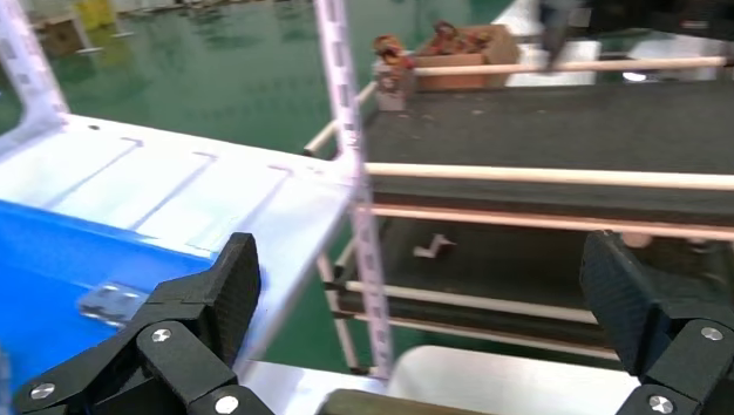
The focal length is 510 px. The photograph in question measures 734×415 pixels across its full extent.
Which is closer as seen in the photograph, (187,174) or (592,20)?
(592,20)

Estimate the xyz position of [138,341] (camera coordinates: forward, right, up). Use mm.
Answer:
(104, -46, -27)

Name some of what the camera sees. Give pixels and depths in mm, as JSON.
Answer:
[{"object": "trolley", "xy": [595, 134], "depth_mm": 1251}]

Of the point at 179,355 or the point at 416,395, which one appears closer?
the point at 179,355

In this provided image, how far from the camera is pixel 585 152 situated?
3.837 feet

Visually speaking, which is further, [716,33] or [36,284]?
[36,284]

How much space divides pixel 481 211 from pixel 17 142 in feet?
2.86

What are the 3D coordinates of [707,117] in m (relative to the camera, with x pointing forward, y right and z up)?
(1.213, 0.836, 0.220)

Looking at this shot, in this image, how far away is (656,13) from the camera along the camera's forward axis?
253 mm

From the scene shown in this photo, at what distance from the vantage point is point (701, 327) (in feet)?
0.33

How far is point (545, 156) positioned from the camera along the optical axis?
1.19 metres

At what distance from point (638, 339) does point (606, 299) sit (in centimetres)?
1.9

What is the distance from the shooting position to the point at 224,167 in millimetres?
681

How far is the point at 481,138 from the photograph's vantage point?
132.7 centimetres

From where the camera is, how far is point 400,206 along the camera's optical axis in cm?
123.5

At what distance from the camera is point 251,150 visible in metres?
0.71

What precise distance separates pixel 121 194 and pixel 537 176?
816mm

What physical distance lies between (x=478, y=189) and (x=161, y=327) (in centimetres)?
110.2
